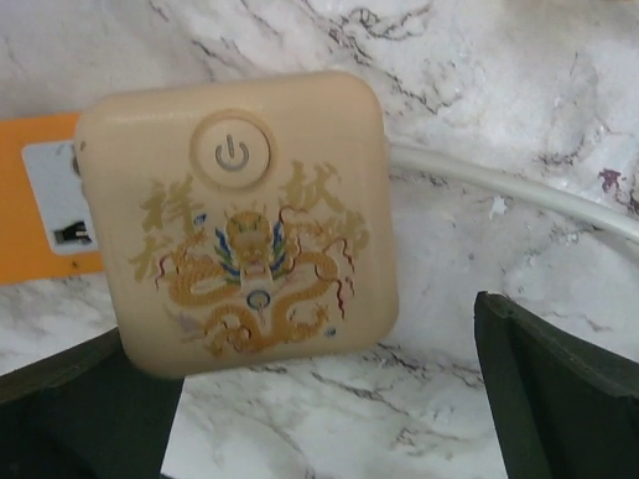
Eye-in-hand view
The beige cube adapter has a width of 52 mm.
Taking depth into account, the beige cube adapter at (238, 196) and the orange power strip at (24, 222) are 100 mm apart.
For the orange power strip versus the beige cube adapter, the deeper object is the orange power strip.
